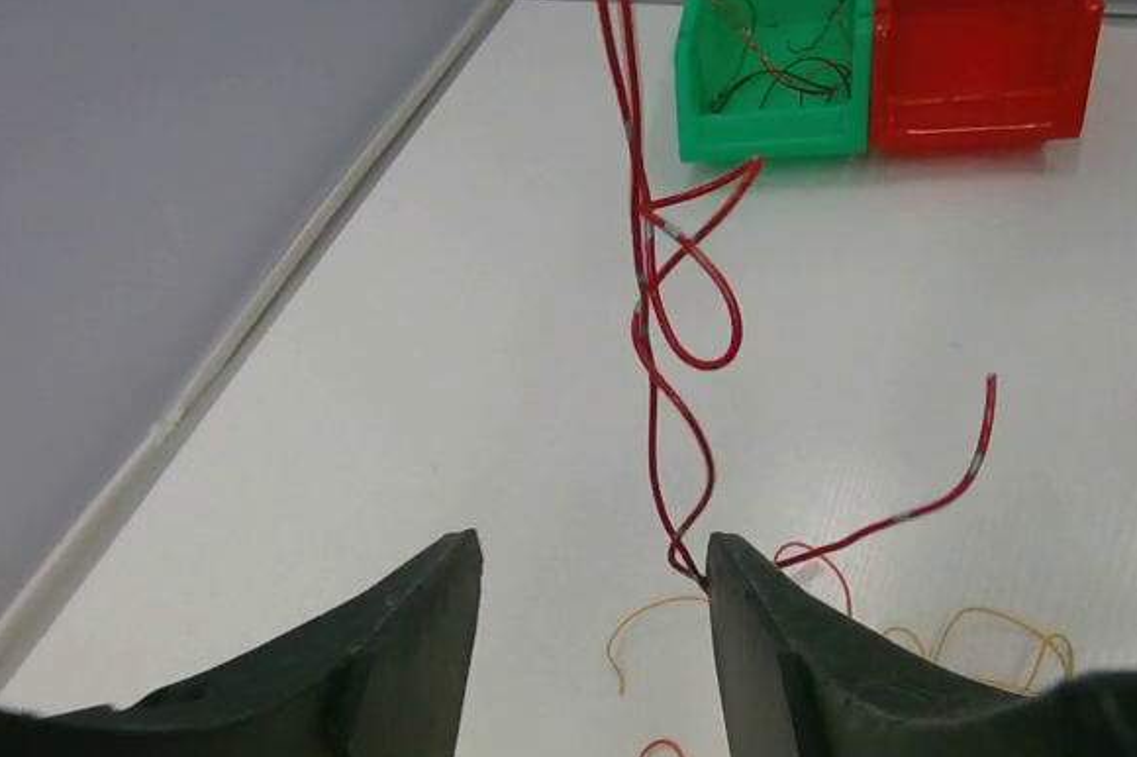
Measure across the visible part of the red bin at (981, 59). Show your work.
Physical span ≈ 12.1 cm
Edges: (873, 66), (1092, 66)
Span in pixels = 1092 - 873 = 219 px
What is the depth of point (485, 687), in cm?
39.5
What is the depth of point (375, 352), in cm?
52.7
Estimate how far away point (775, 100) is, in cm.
55.1
